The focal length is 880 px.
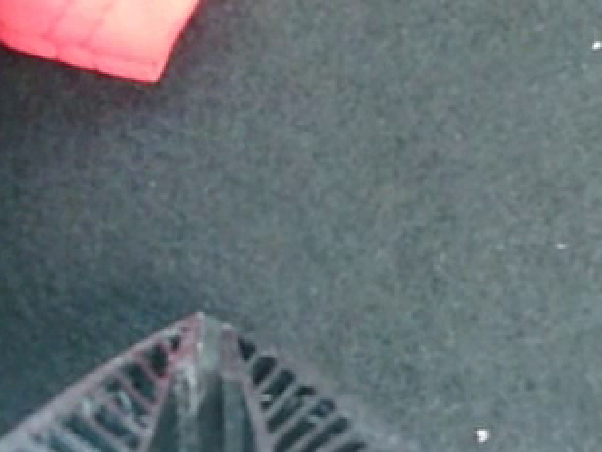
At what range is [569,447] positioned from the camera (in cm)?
15.4

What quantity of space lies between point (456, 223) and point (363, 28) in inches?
1.62

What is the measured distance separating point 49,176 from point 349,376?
0.228ft

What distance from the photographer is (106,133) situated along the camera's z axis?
17.0 cm

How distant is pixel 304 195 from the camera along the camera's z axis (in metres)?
0.164

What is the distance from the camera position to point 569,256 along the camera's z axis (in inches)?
6.23

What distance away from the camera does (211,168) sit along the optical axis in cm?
16.5

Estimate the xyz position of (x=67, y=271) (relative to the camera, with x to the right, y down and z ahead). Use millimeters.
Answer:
(-45, 9, 167)

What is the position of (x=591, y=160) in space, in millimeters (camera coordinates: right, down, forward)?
(52, -12, 160)

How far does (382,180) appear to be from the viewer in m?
0.163

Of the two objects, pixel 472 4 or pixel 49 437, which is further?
pixel 472 4

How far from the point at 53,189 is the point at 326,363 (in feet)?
0.205

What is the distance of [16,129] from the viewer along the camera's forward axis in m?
0.172

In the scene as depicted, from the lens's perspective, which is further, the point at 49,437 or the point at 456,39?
the point at 456,39

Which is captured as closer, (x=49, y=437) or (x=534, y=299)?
(x=49, y=437)

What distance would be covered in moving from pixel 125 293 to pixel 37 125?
0.038 metres

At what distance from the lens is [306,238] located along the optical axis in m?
0.163

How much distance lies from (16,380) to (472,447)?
0.085m

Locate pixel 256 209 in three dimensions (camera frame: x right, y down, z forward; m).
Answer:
(-0.008, -0.003, 0.165)

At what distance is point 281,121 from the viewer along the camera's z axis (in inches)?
6.56

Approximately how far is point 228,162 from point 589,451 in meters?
0.082
